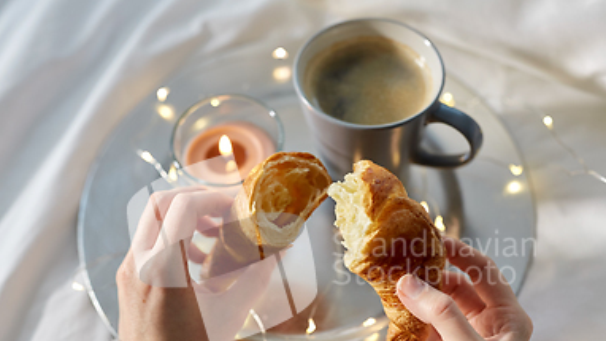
need width of the glass candle holder
Give it in cm. No need to be exact. Answer in JSON. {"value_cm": 8}
Width across the coffee mug at (376, 95), please. Give it in cm. No need to be exact. Answer in JSON. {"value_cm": 13}
Grasp planning: width of the gray ceramic mug at (392, 134)? Give it in cm. No need to be exact. Answer in JSON. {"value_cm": 12}
How far is the torn croissant piece at (387, 245) from the gray ceramic mug at (392, 134)? Give it in cm. No need to be exact. Answer in JSON. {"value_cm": 8}
Who's closer to the camera, the torn croissant piece at (387, 245) or the glass candle holder? Answer in JSON. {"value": "torn croissant piece"}
